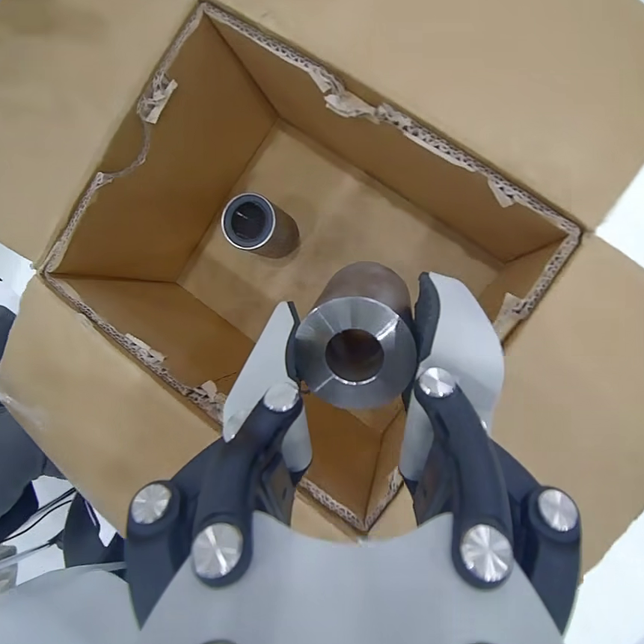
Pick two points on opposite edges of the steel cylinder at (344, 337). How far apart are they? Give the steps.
Actual size ≈ 3.5 cm
Endpoints: (295, 344), (411, 329)
Apparent size = sqrt((411 - 295)^2 + (344 - 329)^2) = 117 px
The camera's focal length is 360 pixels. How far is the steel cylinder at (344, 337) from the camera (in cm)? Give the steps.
Depth = focal length * actual size / apparent size = 360 * 3.5 / 117 = 10.8 cm
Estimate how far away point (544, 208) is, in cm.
20.5
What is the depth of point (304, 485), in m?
0.230
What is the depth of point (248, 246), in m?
0.314
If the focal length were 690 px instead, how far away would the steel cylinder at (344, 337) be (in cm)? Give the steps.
Depth = focal length * actual size / apparent size = 690 * 3.5 / 117 = 20.6 cm
